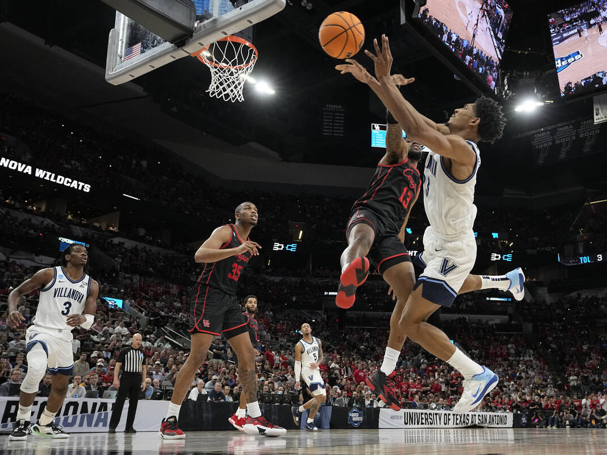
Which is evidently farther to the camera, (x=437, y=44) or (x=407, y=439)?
(x=437, y=44)

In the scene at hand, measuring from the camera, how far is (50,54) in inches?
937

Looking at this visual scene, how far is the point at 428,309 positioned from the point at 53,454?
2.71 meters

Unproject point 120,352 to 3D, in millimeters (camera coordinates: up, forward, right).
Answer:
(-2111, 9242, -3072)

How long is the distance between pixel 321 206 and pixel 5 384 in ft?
92.7

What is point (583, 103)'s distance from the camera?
23.7m

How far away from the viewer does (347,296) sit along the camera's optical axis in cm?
386

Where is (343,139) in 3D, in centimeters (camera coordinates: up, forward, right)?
(434, 2675, 199)

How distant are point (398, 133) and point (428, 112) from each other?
18.0 metres

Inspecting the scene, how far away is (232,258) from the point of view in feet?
21.2

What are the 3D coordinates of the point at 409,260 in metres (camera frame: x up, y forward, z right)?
(-0.29, 4.73, 0.93)

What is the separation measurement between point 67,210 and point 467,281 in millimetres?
27858

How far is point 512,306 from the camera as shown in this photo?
3406 cm

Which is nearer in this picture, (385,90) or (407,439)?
(385,90)

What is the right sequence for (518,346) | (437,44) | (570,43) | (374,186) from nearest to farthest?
(374,186) < (437,44) < (570,43) < (518,346)

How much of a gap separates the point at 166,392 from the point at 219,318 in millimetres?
6285

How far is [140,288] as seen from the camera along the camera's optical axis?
23829mm

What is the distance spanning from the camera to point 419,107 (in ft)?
71.0

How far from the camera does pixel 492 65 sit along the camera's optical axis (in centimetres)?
1194

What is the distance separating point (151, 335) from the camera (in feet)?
57.3

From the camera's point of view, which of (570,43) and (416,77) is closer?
(570,43)

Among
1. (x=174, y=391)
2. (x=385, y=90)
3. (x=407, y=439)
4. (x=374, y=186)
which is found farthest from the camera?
(x=407, y=439)

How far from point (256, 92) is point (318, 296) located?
1370cm
